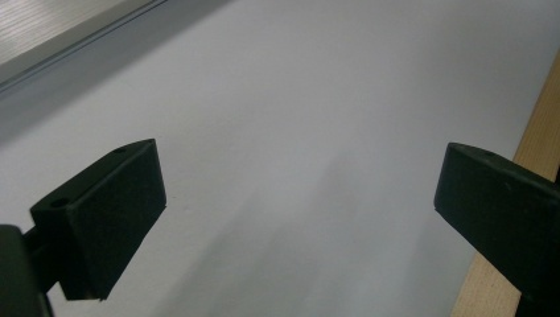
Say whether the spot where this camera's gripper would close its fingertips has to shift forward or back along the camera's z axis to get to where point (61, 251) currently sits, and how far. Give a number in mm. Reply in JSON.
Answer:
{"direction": "back", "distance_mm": 51}

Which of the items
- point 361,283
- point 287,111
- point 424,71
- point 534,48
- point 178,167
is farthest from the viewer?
point 534,48

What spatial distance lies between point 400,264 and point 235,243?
0.08 m

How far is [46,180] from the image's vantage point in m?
0.14

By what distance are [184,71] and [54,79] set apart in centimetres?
8.1

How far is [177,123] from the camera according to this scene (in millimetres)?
168

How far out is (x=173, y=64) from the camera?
0.19m

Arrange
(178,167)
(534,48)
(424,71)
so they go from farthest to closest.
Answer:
(534,48) → (424,71) → (178,167)

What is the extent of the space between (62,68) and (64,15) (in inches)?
1.54

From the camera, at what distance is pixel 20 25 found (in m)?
0.19

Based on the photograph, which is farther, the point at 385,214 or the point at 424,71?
the point at 424,71

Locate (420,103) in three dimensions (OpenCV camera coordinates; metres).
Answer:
(0.092, -0.036, 0.187)

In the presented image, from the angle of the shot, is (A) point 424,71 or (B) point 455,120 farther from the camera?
(A) point 424,71

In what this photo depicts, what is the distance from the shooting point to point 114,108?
17.1 cm

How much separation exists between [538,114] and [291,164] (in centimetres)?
16.9

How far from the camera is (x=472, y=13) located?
245 millimetres

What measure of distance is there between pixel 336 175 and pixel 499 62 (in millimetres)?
168

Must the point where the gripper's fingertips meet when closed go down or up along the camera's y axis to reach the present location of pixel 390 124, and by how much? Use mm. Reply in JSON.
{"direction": "up", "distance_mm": 23}

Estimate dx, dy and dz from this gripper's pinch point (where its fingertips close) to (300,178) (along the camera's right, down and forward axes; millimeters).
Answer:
(1, 9, 41)

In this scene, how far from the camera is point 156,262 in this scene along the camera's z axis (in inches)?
4.99

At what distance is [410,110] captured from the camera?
0.601ft

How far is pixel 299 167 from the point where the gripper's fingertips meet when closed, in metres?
0.04

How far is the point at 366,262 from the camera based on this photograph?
13.2cm

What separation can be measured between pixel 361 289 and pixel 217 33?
19.4 cm

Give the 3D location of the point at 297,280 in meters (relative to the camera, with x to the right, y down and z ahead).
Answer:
(0.008, 0.054, 0.126)

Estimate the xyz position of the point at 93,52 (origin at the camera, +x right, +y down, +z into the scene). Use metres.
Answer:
(-0.129, -0.074, 0.196)

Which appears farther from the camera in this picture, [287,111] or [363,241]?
[287,111]
